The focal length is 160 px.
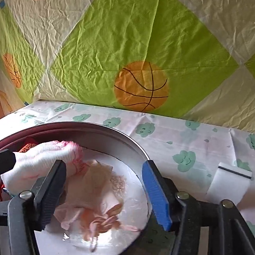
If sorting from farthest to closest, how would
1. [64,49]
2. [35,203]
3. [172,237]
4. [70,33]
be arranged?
[64,49] > [70,33] > [172,237] > [35,203]

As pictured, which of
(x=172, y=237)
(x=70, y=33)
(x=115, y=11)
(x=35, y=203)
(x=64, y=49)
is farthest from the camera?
(x=64, y=49)

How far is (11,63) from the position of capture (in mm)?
516

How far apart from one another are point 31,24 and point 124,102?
0.41 m

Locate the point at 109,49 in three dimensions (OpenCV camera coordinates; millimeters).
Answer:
(-39, -192, 366)

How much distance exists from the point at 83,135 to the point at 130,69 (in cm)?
20.3

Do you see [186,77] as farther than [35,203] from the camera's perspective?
Yes

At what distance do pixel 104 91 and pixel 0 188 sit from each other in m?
0.35

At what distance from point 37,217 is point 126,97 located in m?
0.39

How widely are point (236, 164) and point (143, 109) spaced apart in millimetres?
279

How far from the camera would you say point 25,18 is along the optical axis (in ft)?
1.27

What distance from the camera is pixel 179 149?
312mm

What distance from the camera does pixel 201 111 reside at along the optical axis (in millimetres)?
389

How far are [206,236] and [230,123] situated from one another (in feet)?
1.04

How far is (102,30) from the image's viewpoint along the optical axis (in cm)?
34.5

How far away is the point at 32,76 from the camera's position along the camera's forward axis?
509 millimetres

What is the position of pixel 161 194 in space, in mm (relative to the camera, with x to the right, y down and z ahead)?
(20, 38, 86)

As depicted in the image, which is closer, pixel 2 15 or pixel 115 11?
pixel 115 11

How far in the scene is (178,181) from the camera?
239mm

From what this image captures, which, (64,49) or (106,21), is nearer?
(106,21)

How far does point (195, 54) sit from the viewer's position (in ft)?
1.01

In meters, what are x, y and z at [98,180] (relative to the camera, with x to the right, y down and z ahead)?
(-0.031, 0.059, 0.171)

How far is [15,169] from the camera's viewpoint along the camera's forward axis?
0.15m
